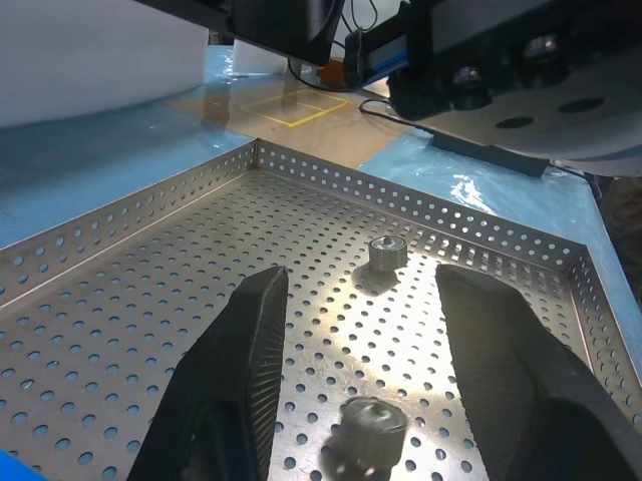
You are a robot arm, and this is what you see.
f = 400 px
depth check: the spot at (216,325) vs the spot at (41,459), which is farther The spot at (41,459)
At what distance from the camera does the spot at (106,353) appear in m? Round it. 0.24 m
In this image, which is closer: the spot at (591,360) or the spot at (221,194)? The spot at (591,360)
